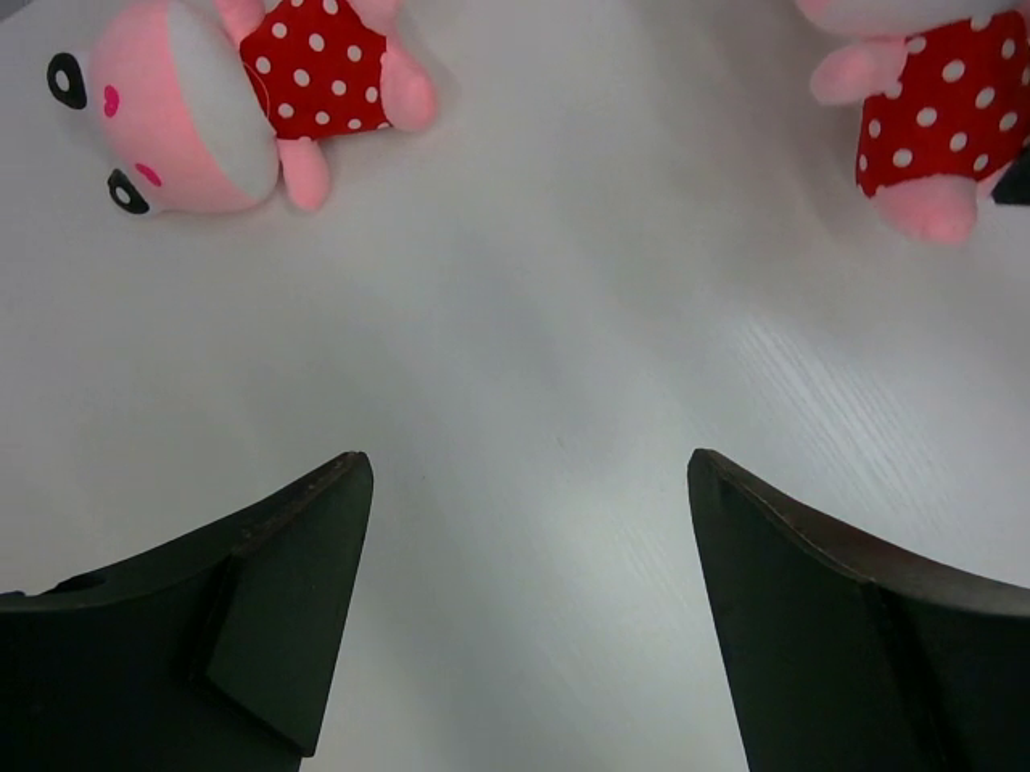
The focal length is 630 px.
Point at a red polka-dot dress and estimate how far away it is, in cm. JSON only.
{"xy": [313, 60], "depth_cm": 33.2}
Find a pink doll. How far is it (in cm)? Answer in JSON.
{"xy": [205, 105], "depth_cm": 31.7}
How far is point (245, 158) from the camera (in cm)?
34.3
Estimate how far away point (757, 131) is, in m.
0.38
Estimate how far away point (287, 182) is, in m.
0.37
